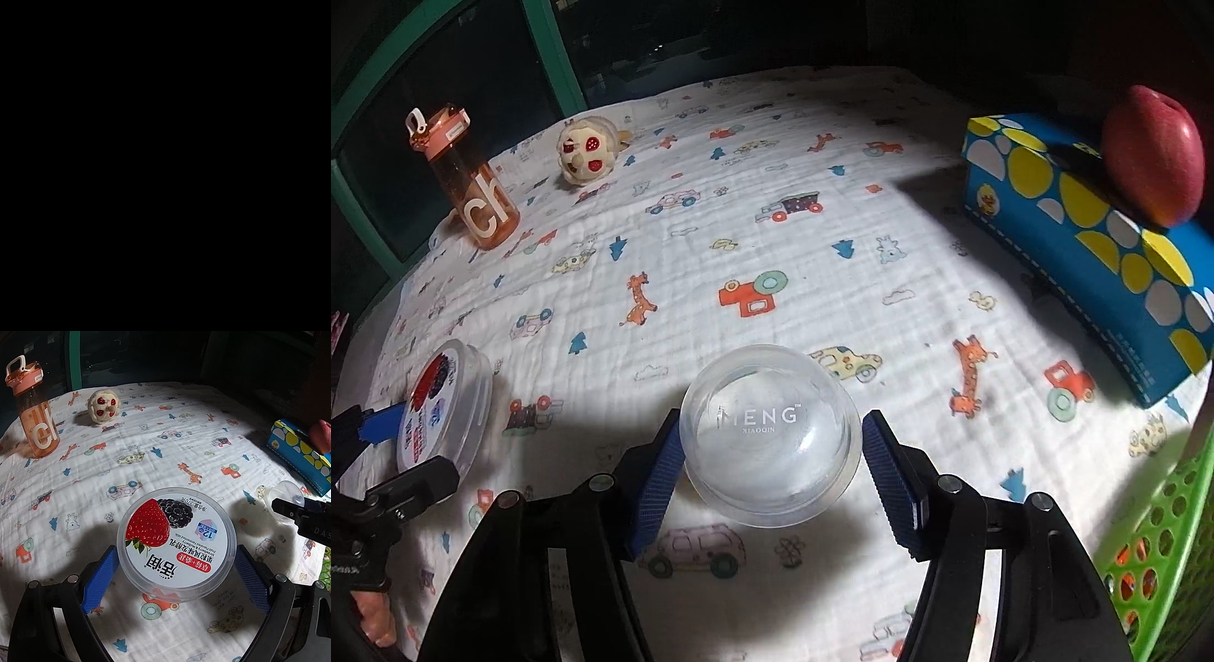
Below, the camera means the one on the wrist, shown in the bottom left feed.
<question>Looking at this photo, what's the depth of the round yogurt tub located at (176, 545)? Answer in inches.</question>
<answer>4.1 in</answer>
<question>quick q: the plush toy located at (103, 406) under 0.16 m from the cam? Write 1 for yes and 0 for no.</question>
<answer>0</answer>
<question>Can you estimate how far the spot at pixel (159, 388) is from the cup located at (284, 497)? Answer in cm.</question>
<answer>57.5 cm</answer>
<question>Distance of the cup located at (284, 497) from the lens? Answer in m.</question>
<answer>0.168 m</answer>
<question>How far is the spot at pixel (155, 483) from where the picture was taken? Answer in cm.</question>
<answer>23.8 cm</answer>
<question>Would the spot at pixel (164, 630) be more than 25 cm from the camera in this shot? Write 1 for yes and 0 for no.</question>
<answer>0</answer>
